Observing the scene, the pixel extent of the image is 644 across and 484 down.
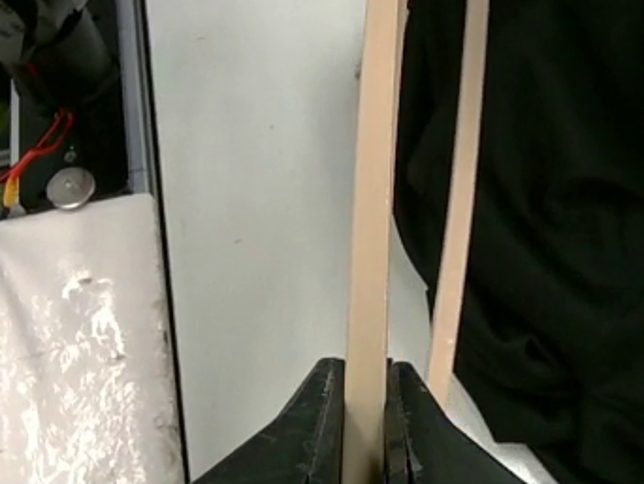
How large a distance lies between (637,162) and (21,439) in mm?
351

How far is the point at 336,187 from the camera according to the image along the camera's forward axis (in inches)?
18.21

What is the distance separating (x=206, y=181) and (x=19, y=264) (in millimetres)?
122

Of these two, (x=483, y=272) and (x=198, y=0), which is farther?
(x=198, y=0)

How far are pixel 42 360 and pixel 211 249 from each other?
114mm

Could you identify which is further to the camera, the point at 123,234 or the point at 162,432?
the point at 123,234

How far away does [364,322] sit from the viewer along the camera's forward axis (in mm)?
123

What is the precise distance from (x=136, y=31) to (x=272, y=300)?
233mm

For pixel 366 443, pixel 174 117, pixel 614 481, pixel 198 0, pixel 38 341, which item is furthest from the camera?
pixel 198 0

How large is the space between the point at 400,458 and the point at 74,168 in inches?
16.69

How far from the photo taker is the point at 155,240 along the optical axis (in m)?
0.455

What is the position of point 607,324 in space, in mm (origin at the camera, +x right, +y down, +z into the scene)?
(134, 39, 340)

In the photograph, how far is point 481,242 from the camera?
1.184 feet

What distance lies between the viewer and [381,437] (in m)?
0.113

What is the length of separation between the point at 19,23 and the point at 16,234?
13.0 cm

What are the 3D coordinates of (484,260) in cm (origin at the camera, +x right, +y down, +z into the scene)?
(7.9, 0.9, 35.8)

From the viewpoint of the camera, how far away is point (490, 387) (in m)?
0.356

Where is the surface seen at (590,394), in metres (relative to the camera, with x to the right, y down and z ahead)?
(0.123, 0.070, 0.331)

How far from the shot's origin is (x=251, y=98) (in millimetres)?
501

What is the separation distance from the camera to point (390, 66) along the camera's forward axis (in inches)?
5.73

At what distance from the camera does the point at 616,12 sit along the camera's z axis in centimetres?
35.2

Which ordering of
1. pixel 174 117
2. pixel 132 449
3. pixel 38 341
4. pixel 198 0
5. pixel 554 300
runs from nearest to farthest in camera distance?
1. pixel 554 300
2. pixel 132 449
3. pixel 38 341
4. pixel 174 117
5. pixel 198 0

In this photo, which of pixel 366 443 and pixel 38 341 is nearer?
pixel 366 443
